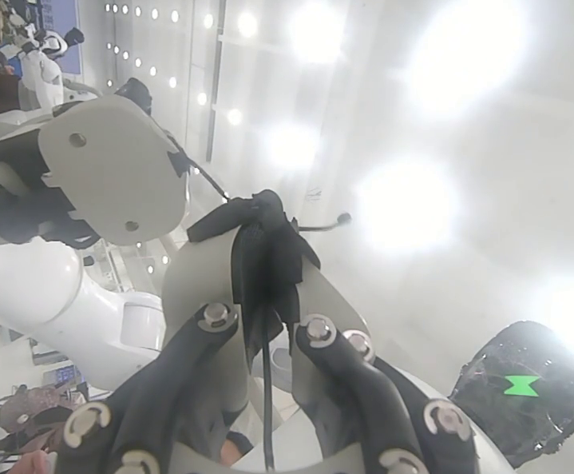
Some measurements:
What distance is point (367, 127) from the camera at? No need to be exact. It's about 16 ft away.
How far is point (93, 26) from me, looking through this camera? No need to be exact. Somewhere near 21 ft.
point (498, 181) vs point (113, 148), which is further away Point (498, 181) is the more distant one.
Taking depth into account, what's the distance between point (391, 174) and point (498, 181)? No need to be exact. Somewhere around 4 ft.
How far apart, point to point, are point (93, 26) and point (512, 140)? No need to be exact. Just about 23 ft.
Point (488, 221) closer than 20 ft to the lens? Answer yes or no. yes
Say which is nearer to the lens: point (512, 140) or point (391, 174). Point (512, 140), I think.
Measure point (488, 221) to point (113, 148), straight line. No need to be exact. Around 15 ft, point to point.
